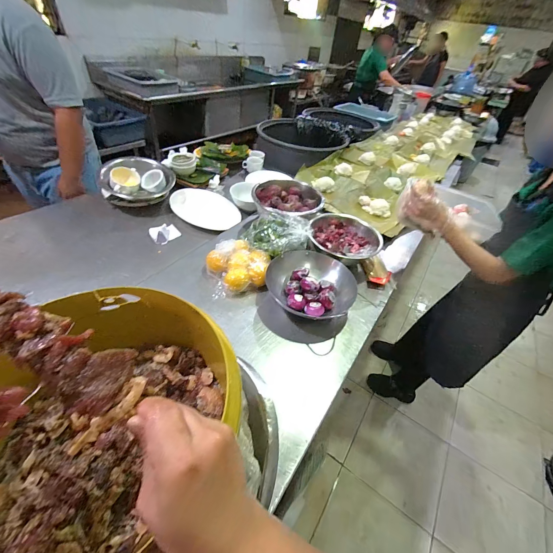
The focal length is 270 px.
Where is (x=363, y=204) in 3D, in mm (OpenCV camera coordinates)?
(398, -328, 1223)

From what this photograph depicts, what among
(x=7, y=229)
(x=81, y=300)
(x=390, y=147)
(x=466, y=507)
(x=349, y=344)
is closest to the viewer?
(x=81, y=300)

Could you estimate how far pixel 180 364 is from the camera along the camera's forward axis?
0.386 m

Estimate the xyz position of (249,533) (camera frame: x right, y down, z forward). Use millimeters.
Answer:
(-19, 180, 187)

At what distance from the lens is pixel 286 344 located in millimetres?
688

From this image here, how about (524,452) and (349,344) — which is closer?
(349,344)

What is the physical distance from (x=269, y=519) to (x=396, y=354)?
4.853 feet

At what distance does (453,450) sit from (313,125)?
218.6cm

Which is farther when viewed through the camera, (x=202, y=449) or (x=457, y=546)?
(x=457, y=546)

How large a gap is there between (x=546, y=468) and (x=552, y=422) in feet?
0.949

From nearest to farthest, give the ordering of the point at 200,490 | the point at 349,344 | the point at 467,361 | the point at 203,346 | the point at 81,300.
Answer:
the point at 200,490, the point at 81,300, the point at 203,346, the point at 349,344, the point at 467,361

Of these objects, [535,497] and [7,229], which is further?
[535,497]

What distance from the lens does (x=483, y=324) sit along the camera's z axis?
3.451ft

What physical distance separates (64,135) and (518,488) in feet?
8.733

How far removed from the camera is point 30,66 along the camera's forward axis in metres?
1.081

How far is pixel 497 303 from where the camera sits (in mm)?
999

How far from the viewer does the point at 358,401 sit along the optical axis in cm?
148.3

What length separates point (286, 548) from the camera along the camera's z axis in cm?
20.0

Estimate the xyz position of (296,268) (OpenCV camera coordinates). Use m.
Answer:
(0.063, -0.025, 0.823)

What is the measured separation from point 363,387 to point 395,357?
257 mm

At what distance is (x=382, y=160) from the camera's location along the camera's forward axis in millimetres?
1706

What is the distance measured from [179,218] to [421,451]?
1575 mm

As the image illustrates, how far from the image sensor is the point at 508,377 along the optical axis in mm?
1614
